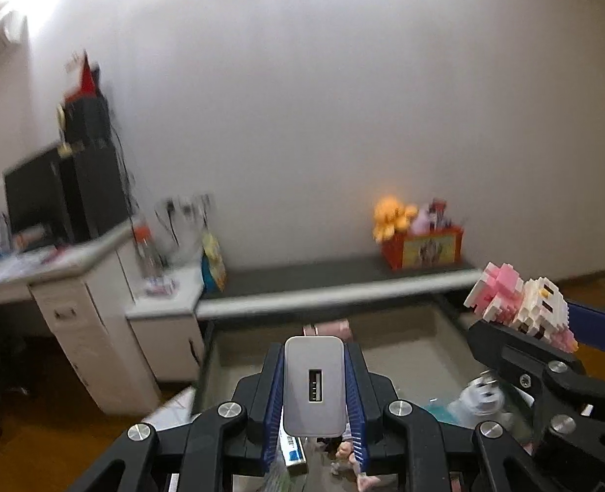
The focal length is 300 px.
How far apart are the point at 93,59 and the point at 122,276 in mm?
1049

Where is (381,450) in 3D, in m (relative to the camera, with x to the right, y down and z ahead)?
(0.019, 0.048, 0.058)

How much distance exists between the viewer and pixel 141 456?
49 mm

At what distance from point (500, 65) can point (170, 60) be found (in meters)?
1.529

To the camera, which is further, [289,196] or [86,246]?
[289,196]

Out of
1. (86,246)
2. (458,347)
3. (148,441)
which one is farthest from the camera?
(86,246)

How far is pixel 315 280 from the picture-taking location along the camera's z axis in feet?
3.832

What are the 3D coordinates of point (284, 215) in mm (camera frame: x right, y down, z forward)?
(-76, -131, 1272)

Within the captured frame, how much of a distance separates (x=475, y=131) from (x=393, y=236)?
68.4 cm

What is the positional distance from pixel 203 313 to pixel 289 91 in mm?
910

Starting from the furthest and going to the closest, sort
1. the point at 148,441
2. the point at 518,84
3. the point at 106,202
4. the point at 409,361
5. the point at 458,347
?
1. the point at 518,84
2. the point at 106,202
3. the point at 409,361
4. the point at 458,347
5. the point at 148,441

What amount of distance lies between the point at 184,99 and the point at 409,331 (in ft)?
3.942

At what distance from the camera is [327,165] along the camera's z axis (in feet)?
3.984

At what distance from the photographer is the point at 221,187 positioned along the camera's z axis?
1.216 m

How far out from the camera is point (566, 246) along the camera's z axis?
1.408m

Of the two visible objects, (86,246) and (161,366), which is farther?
(161,366)

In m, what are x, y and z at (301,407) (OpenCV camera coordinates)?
(-0.001, 0.054, 0.092)

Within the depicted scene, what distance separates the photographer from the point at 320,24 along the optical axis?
1.012 m

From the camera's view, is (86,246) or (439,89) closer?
(86,246)

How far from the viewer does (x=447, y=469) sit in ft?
0.149

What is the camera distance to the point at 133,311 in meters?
0.992

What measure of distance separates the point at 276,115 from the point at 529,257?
1571mm

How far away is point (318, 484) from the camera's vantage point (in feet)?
0.585
